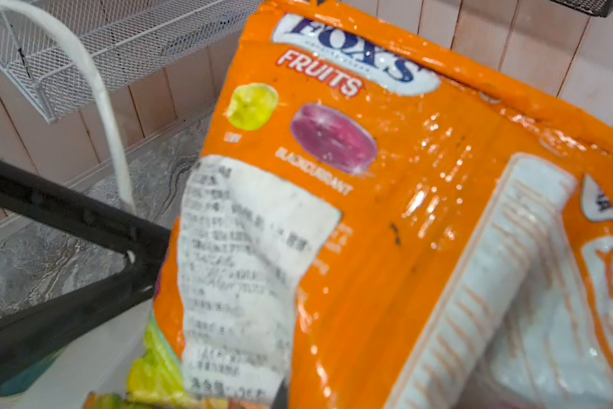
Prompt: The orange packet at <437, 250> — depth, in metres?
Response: 0.081 metres

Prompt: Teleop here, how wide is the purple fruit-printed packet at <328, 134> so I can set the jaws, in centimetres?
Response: 1.1 centimetres

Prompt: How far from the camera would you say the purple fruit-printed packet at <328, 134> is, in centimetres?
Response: 9.9 centimetres

